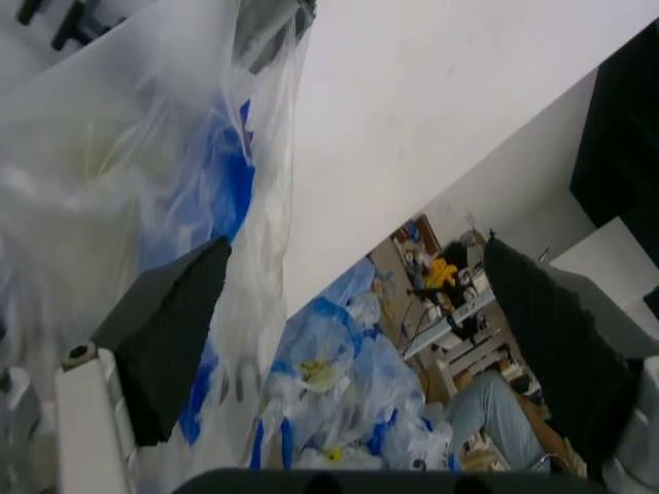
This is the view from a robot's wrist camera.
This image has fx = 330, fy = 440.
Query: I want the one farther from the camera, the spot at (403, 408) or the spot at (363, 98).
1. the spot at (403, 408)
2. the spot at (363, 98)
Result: 1
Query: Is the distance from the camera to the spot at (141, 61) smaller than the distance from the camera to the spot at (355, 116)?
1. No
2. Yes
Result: 2
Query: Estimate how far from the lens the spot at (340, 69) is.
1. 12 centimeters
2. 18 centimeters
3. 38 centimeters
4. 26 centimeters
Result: 3
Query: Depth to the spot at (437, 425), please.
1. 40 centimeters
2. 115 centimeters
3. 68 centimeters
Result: 2
